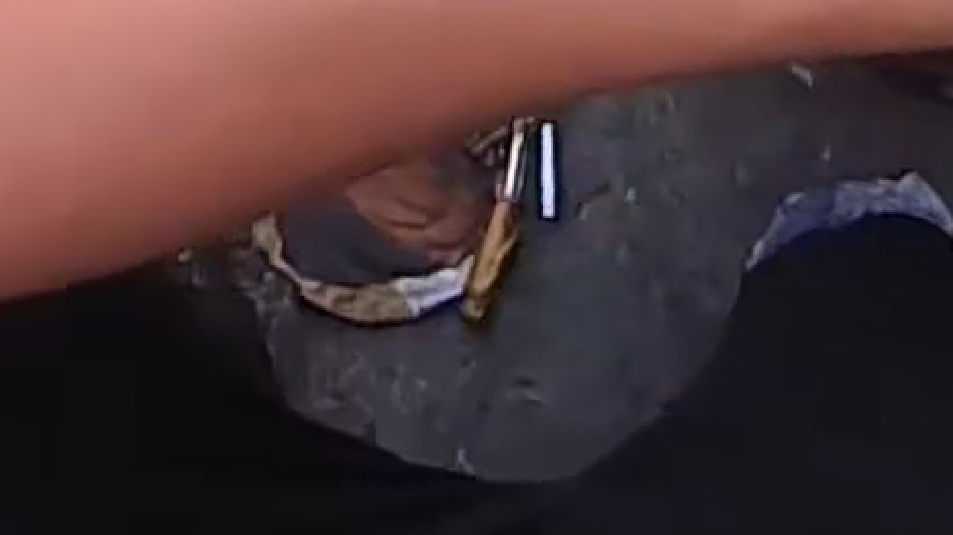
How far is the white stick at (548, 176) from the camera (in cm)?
90.2
